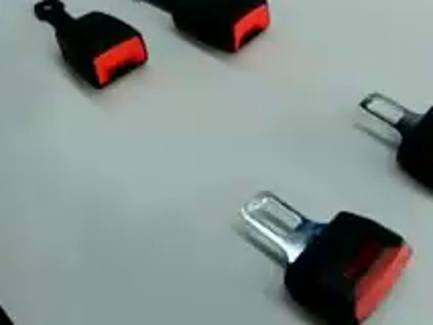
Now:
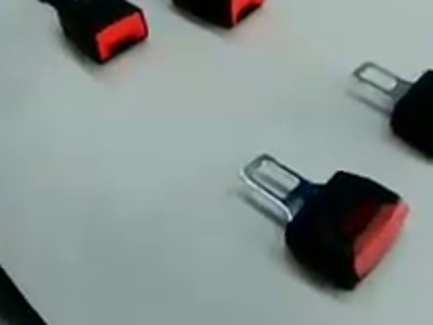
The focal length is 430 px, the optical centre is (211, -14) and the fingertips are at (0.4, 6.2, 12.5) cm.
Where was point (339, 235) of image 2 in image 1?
[340, 278]
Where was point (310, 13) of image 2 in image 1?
[315, 35]
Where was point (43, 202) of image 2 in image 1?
[39, 230]
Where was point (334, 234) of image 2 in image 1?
[335, 276]
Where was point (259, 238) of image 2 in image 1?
[258, 278]
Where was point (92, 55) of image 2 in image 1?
[90, 79]
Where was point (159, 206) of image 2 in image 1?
[157, 240]
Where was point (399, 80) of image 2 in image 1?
[406, 111]
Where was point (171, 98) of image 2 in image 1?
[171, 126]
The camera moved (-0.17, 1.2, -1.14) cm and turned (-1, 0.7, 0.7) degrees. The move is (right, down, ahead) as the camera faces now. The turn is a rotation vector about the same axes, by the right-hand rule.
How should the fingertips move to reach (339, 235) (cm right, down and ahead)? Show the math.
Same point in image 1: (340, 278)
Lens distortion: too large to triangulate
Estimated depth ≈ 16.5 cm
Right of the camera ≈ 5.8 cm
Down from the camera ≈ 11.3 cm
From the fingertips = (right, down, depth) - fingertips = (5.8, 11.3, 16.5) - (0.4, 6.2, 12.5) = (5.4, 5.1, 4.0) cm
Would closing now pinch that exact spot? no
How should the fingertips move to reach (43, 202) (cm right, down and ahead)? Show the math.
Same point in image 1: (39, 230)
Lens distortion: too large to triangulate
Estimated depth ≈ 21.3 cm
Right of the camera ≈ -9.7 cm
Down from the camera ≈ 12.5 cm
From the fingertips = (right, down, depth) - fingertips = (-9.7, 12.5, 21.3) - (0.4, 6.2, 12.5) = (-10.1, 6.3, 8.8) cm
Would closing now pinch that exact spot? no
